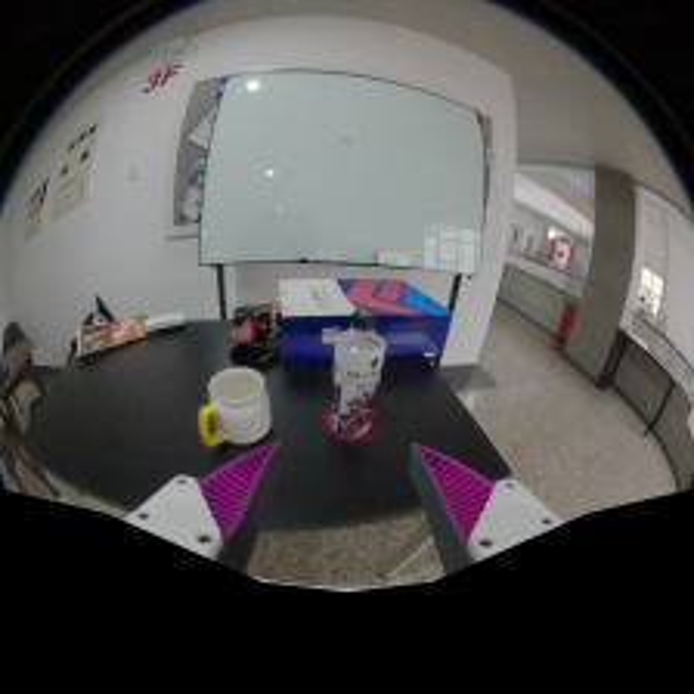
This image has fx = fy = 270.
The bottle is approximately 56 mm in width.
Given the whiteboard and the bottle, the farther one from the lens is the whiteboard.
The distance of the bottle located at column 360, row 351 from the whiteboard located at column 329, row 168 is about 863 mm.
